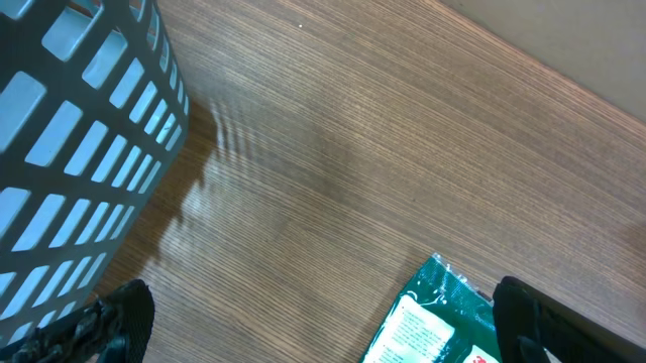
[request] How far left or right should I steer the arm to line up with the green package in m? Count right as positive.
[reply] 0.097
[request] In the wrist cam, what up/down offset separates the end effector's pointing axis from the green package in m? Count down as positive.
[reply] 0.164
